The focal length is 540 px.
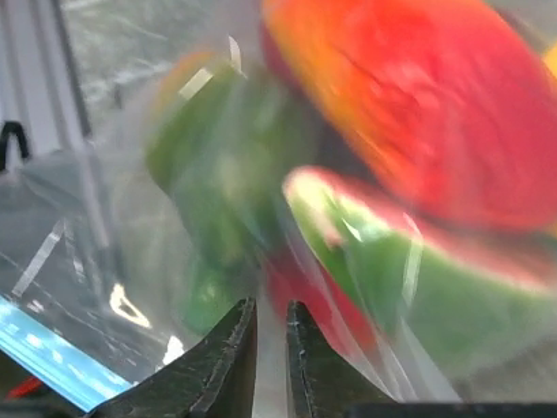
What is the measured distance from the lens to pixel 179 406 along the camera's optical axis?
0.076 m

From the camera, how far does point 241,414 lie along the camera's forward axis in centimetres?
11.6

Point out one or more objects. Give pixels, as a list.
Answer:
- green-skinned wedge (429, 277)

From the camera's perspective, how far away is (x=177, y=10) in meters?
0.374

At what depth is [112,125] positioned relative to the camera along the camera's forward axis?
1.194 feet

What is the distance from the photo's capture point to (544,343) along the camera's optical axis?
22.5 cm

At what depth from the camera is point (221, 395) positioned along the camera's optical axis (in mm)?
85

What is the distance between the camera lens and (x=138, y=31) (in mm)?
384

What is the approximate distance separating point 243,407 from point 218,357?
0.026 metres

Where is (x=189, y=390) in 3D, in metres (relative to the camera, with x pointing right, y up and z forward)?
(-0.014, -0.029, 0.083)

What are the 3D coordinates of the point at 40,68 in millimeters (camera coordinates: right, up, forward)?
(-179, 105, 411)

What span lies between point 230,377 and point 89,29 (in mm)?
373

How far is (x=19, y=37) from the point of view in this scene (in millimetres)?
433
